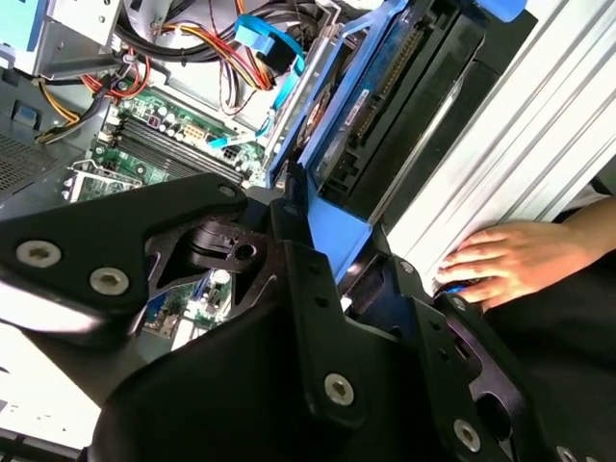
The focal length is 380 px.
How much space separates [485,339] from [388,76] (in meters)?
0.096

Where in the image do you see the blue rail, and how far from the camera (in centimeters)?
(333,226), 13.4 centimeters

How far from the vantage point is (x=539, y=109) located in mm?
421

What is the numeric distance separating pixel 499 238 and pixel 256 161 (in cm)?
30.7

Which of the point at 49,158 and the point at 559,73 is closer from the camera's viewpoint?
the point at 49,158

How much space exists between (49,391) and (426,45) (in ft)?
0.479

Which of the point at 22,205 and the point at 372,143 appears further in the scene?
the point at 22,205

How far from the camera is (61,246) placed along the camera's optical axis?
2.58 inches

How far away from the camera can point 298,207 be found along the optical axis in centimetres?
12.7

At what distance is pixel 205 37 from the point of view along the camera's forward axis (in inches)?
12.09

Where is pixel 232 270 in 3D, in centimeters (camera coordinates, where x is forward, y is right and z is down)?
(11.2, -2.2, 1.2)

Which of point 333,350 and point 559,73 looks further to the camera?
point 559,73

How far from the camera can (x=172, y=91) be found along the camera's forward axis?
1.255ft

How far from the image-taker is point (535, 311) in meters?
0.618

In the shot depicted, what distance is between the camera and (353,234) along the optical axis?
0.131 metres

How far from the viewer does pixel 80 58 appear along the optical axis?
0.280 m

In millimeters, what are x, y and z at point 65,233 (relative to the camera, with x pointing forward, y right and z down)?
(68, -44, 1)

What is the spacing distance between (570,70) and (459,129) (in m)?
0.264
